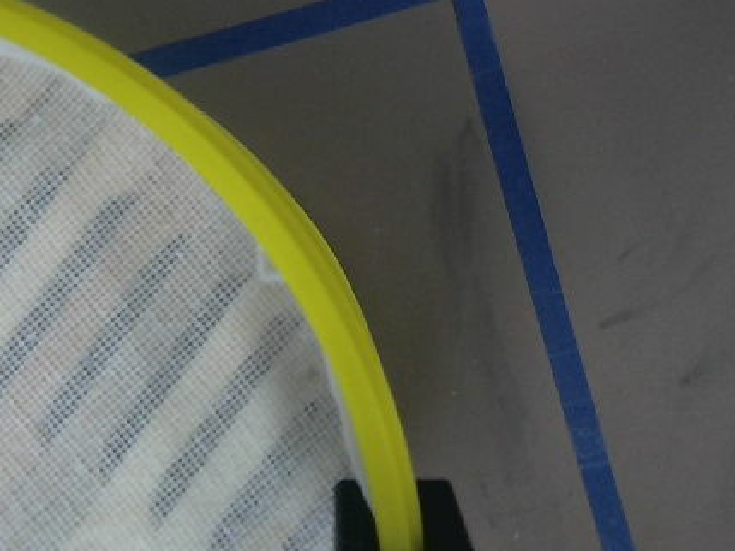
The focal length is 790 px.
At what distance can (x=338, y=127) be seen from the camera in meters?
0.251

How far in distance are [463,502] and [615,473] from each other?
0.050m

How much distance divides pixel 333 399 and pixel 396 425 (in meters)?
0.036

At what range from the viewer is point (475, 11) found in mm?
250

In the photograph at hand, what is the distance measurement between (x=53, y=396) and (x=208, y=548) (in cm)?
5.1

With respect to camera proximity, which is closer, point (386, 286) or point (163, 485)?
point (163, 485)

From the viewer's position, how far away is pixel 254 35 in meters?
0.248

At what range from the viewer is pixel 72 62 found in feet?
0.422

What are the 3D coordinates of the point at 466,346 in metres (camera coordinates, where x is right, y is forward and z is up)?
(0.032, 0.257, -0.023)

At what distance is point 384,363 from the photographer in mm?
256

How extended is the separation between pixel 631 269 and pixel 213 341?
14.3 centimetres

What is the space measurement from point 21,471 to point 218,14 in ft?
0.482

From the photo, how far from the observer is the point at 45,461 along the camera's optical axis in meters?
0.188

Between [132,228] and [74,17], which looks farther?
[74,17]

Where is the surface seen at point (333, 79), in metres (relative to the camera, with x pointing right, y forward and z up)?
(-0.011, 0.250, 0.063)

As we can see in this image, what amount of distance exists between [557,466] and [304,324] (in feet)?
0.415

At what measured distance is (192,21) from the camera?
0.810 ft

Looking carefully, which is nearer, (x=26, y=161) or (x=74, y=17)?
(x=26, y=161)

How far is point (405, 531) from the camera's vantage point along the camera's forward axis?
13.4 centimetres

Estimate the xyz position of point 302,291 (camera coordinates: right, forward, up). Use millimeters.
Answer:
(-11, 135, -3)

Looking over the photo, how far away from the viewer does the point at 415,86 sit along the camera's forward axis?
0.822ft
